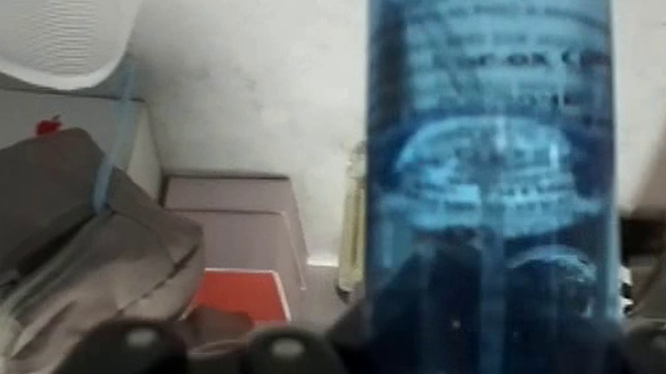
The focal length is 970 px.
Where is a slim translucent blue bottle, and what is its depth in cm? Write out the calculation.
Position in the image: (492, 228)
Opposite edges: (368, 196), (614, 196)
Apparent span = 614 − 368 = 246 px
Real span ≈ 3.3 cm
Depth = focal length × real span ÷ apparent span = 970 × 3.3 ÷ 246 = 13.0 cm
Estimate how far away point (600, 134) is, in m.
0.132
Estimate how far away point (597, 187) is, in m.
0.131
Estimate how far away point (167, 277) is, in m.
0.460
